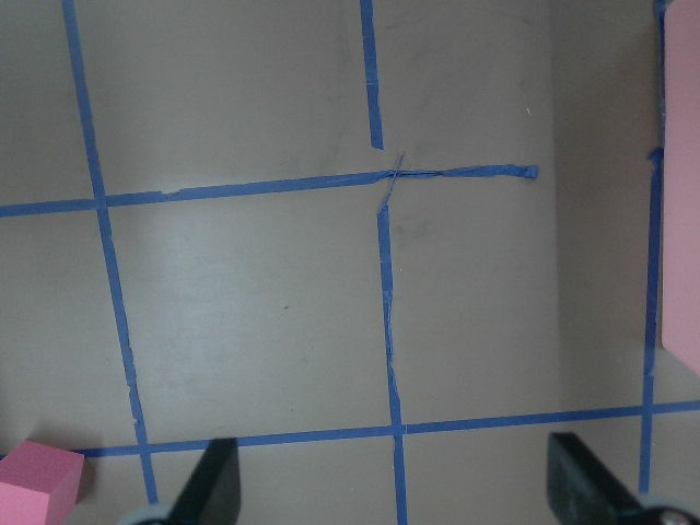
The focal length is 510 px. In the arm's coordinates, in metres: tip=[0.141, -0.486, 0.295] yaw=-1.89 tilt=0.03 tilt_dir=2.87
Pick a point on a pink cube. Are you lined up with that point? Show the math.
Pink cube: at (39, 475)
Going straight down, the gripper lands at: (367, 285)
Error right in the picture ≈ -0.294 m
Error up in the picture ≈ -0.157 m
Picture right, in the arm's axes = (cos(yaw), sin(yaw)) = (cos(-1.89), sin(-1.89)) = (-0.314, -0.949)
Picture up, in the arm's axes = (-sin(yaw), cos(yaw)) = (0.949, -0.314)
Move = error right · picture right + error up · picture up = -0.294 · (-0.314, -0.949) + (-0.157) · (0.949, -0.314) = (-0.057, 0.328) m
Target = tip + move = (0.141, -0.486) + (-0.057, 0.328) = (0.084, -0.158) m
Length of the move = √((-0.057)² + 0.328²) = 0.333 m
Lined up (within 0.02 m)? 0.333 ≥ 0.02, so no
